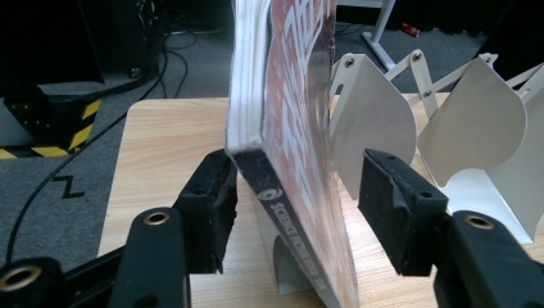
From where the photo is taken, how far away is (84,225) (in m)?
0.888

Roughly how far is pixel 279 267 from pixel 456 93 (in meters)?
0.268

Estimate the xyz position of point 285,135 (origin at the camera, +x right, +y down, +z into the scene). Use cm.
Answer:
(0.3, -0.5, 6.8)

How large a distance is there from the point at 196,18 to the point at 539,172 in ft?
6.055

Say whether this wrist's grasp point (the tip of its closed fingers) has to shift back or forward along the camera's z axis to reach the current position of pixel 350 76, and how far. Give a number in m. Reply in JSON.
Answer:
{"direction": "forward", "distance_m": 0.147}

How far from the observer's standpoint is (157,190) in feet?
1.024

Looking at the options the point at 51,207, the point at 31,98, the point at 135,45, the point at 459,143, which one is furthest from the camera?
the point at 135,45

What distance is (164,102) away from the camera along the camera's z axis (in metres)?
0.404

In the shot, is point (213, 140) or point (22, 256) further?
point (22, 256)

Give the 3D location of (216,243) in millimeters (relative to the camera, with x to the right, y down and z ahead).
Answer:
(-15, 24, 75)

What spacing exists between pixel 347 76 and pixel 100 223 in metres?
0.940

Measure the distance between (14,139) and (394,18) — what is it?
2333 millimetres

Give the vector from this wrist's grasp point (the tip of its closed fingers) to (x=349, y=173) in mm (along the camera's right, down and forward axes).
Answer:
(75, 14, 191)

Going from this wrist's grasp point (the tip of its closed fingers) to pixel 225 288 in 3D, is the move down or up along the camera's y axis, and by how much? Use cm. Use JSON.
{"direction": "down", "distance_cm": 11.6}

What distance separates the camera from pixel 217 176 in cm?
8.0

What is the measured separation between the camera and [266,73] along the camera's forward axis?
0.159ft

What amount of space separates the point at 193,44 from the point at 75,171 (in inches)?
38.76

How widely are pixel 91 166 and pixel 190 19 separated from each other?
1.167m

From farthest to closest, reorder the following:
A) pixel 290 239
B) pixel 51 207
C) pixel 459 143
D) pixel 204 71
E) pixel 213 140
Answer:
pixel 204 71 → pixel 51 207 → pixel 213 140 → pixel 459 143 → pixel 290 239

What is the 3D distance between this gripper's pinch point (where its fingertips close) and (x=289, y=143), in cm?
4.2

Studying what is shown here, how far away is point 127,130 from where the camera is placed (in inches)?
14.27

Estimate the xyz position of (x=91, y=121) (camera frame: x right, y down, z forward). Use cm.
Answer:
(-75.6, -14.0, 115.8)

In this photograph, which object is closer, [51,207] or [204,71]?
[51,207]

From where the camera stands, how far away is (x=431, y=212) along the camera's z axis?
0.070 m

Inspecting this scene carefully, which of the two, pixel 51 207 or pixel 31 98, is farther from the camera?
pixel 31 98

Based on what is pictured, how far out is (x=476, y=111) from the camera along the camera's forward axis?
0.917ft

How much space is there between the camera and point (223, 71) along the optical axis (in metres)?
1.501
